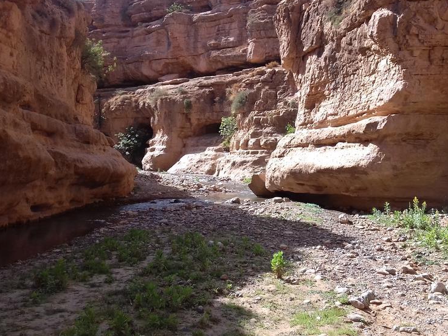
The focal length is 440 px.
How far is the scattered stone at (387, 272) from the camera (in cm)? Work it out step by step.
Endpoints: (376, 270), (396, 271)
True size: about 25.6 cm
Size in the image = sqrt((396 - 376)^2 + (271 - 270)^2) = 20 px
Depth = focal length * true size / size in the image = 440 * 25.6 / 20 = 563.2 cm
